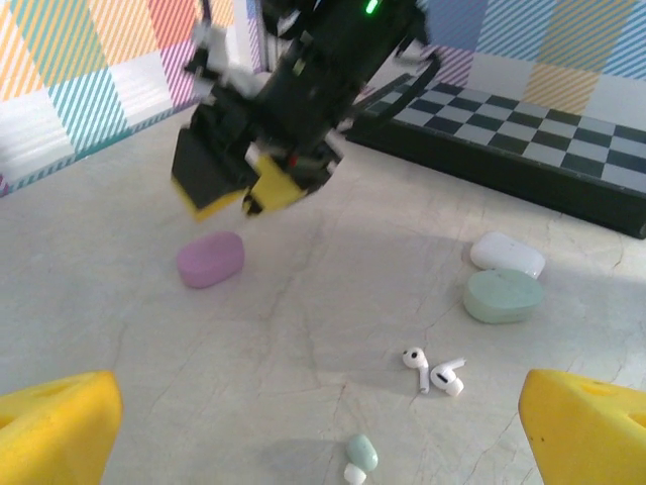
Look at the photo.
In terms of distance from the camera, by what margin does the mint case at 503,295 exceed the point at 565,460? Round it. 0.23 m.
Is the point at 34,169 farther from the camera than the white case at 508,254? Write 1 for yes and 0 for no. 1
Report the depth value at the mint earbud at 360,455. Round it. 0.23 m.
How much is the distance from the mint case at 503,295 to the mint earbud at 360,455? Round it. 0.16 m.
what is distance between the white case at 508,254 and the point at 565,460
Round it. 0.30 m.
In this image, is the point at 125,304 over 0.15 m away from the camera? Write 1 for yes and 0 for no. 1
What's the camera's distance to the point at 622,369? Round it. 0.29 m.
